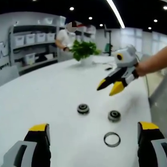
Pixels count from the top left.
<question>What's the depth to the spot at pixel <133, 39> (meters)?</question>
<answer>It's about 3.92 metres away.</answer>
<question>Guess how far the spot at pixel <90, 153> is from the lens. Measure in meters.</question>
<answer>That's 0.15 metres.</answer>
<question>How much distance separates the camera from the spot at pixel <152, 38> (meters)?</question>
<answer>Close to 3.17 metres.</answer>
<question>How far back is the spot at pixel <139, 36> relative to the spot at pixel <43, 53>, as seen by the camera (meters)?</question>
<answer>1.11 metres.</answer>
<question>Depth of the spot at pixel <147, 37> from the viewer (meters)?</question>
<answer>Approximately 3.37 metres.</answer>
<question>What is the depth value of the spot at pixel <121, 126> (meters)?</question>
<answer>I'd say 0.21 metres.</answer>
